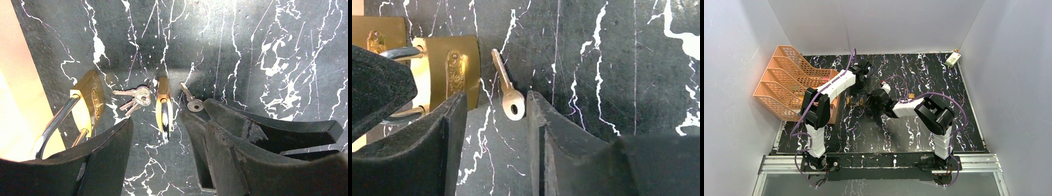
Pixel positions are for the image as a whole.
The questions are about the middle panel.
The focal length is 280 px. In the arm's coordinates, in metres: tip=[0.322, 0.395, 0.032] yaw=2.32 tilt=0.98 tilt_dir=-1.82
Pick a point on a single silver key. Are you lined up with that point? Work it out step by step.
Single silver key: pixel (508, 91)
Spot straight below the gripper: (511, 93)
Error right in the image ≈ -0.002 m
Error up in the image ≈ 0.001 m
Image right, in the arm's axes = (cos(yaw), sin(yaw)) = (cos(2.32), sin(2.32)) = (-0.681, 0.732)
Image up, in the arm's axes = (-sin(yaw), cos(yaw)) = (-0.732, -0.681)
Move = error right * image right + error up * image up = -0.002 * (-0.681, 0.732) + 0.001 * (-0.732, -0.681) = (0.001, -0.002) m
Target = tip + move = (0.322, 0.395) + (0.001, -0.002) = (0.323, 0.393) m
Length of the move = sqrt(0.001^2 + (-0.002)^2) = 0.002 m
Lined up (within 0.02 m)? 0.002 < 0.02, so yes
